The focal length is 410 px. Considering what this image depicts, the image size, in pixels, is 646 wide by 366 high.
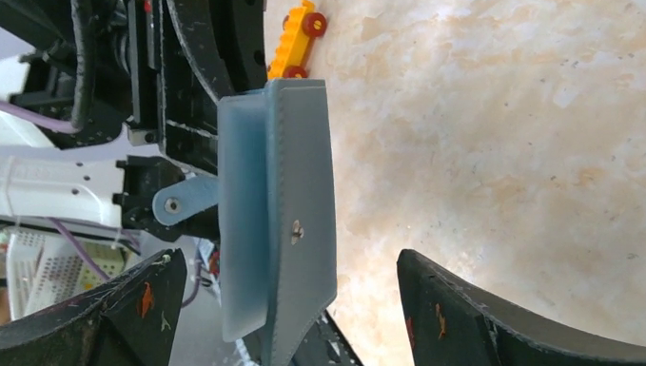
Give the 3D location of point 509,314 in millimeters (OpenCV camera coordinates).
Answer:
(40, 28, 89)

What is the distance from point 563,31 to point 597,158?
9.1 cm

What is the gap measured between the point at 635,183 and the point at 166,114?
0.255 meters

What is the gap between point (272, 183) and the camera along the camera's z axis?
0.117 metres

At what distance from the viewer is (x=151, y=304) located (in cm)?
11.0

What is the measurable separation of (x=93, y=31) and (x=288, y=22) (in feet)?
0.956

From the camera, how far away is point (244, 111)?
116mm

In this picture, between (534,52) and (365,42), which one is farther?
(365,42)

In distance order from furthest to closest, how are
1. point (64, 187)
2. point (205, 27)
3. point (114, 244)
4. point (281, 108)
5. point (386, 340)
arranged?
point (114, 244), point (64, 187), point (386, 340), point (205, 27), point (281, 108)

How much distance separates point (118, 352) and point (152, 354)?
0.024m

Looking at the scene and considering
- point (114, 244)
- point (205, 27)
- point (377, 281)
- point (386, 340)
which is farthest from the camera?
point (114, 244)

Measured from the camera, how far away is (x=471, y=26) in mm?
336

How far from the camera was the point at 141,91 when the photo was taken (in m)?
0.226

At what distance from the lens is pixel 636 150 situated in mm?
232

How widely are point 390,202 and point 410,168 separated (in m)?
0.033

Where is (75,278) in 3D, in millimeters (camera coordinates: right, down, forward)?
(-530, 203, 838)

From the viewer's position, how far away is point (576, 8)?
0.909 ft

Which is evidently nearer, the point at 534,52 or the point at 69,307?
the point at 69,307

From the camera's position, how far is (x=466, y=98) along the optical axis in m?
0.323

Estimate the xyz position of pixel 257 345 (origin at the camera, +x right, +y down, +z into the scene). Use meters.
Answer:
(-0.071, 0.177, 0.435)

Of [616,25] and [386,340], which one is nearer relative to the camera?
[616,25]

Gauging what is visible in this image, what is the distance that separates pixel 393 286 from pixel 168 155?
20.2cm

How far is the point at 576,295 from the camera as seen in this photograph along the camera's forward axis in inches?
9.26
